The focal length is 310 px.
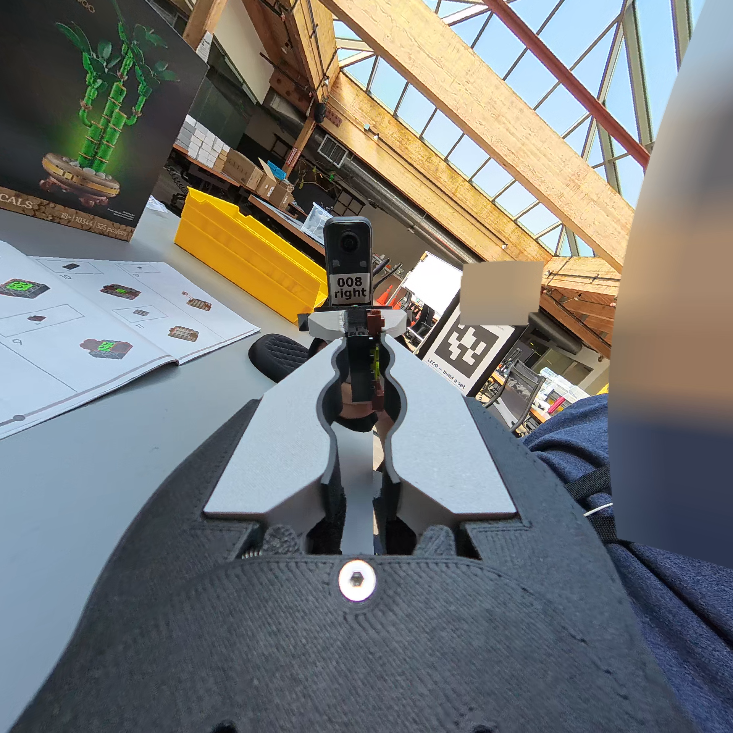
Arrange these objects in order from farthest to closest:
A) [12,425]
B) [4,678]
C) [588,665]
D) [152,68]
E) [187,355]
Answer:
[152,68] > [187,355] > [12,425] > [4,678] > [588,665]

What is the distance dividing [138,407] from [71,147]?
33.3 centimetres

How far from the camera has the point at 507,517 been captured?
0.063 metres

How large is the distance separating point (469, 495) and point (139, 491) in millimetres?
210

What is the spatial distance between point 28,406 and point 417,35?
5.107 metres

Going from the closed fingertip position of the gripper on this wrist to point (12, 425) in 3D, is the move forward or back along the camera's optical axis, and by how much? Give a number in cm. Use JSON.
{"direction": "forward", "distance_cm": 2.3}

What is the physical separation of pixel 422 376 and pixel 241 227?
57.5 centimetres

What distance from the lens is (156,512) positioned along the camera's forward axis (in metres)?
0.064

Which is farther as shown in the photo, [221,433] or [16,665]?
[16,665]

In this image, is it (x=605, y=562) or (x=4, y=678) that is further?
(x=4, y=678)

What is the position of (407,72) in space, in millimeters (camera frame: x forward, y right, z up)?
(3667, 489, 3508)

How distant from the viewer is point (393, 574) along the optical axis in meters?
0.051

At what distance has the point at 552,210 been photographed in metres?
4.238

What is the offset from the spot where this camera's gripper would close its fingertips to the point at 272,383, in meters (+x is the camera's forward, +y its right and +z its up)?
(0.235, -0.118, -0.036)

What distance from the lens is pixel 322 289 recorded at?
78.3cm

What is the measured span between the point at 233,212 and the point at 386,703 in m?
0.850

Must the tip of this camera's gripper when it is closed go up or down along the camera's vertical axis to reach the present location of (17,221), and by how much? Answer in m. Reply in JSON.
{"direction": "up", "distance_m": 0.143}

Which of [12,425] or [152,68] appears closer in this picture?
[12,425]

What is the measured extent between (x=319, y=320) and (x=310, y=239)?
1.655 meters

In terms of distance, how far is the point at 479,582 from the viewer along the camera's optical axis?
1.96 inches

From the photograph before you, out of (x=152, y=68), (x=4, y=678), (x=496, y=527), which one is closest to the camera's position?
(x=496, y=527)

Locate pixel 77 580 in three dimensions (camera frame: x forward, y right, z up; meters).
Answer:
(0.143, -0.134, -0.099)

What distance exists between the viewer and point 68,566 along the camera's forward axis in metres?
0.145

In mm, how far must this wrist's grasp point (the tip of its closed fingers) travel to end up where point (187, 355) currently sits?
257

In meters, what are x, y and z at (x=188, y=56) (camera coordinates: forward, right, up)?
(0.370, -0.215, 0.373)

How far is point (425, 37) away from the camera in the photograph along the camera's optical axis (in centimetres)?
351.4

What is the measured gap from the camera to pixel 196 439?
248 millimetres
